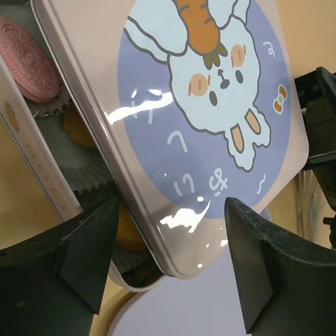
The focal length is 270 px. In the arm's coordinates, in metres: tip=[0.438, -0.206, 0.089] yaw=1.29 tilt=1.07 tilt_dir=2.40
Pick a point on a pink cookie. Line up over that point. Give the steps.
Pink cookie: at (25, 49)
Where the gripper would land: (168, 201)
Offset right in the picture ≈ -0.066 m
Offset up in the picture ≈ 0.077 m
Picture right, in the arm's axes = (cos(yaw), sin(yaw)) = (cos(1.29), sin(1.29)) = (0.277, 0.961)
Picture up, in the arm's axes = (-sin(yaw), cos(yaw)) = (-0.961, 0.277)
Move = offset right × picture right + offset up × picture up = -0.066 × (0.277, 0.961) + 0.077 × (-0.961, 0.277) = (-0.092, -0.042) m
Goal = tip + move = (0.438, -0.206) + (-0.092, -0.042) = (0.346, -0.248) m
Distance to move = √((-0.092)² + (-0.042)²) = 0.101 m
Lined up before the move (within 0.02 m)? 0.101 ≥ 0.02, so no
